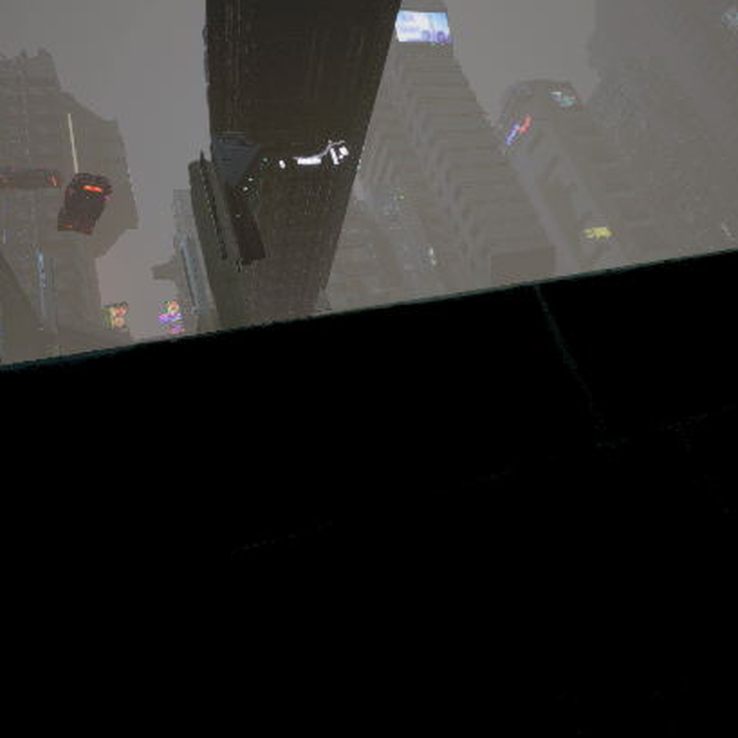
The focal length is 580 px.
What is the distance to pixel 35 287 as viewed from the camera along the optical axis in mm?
57404

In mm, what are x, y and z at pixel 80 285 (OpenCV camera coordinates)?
(-28848, -8731, 59152)

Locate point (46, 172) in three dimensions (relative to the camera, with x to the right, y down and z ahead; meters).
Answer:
(-23.41, -14.63, 42.55)

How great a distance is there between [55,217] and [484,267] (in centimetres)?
4751

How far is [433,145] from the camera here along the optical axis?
75.0 m

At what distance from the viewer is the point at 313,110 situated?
1967 centimetres

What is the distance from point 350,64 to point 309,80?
4.75 ft

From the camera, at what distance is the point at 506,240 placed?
2695 inches

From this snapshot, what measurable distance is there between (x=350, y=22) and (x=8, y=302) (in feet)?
123

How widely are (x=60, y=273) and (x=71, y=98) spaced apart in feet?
94.3

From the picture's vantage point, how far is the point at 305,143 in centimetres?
1971

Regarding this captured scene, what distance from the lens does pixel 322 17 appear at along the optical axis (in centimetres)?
1659

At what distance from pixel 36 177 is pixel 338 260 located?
32.5 m

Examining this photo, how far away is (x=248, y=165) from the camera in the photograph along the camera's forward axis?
18776 millimetres

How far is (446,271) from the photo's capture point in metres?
72.0

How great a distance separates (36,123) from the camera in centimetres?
6718

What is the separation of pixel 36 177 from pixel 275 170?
3139 cm

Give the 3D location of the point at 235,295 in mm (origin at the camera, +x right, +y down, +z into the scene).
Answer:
(-3618, -2140, 16053)
